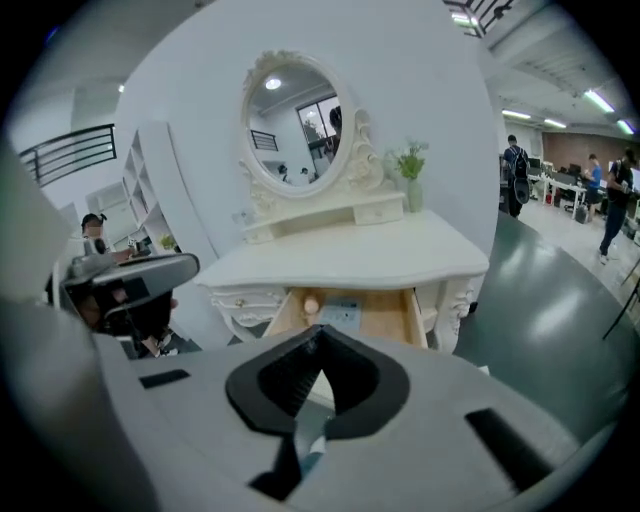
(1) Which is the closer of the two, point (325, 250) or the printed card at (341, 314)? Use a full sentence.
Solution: Of the printed card at (341, 314) and point (325, 250), the one nearer the lens is the printed card at (341, 314).
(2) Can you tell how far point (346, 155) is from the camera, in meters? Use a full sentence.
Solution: The range from the camera to point (346, 155) is 0.523 meters.
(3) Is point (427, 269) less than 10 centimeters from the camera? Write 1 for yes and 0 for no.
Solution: 0
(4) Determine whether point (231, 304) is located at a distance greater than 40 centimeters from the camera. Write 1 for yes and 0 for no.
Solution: 1
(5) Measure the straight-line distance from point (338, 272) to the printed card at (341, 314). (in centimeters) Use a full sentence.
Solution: Going straight from point (338, 272) to the printed card at (341, 314) covers 13.4 centimeters.
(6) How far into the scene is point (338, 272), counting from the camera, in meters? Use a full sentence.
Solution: Looking through the camera, point (338, 272) is about 0.323 meters away.
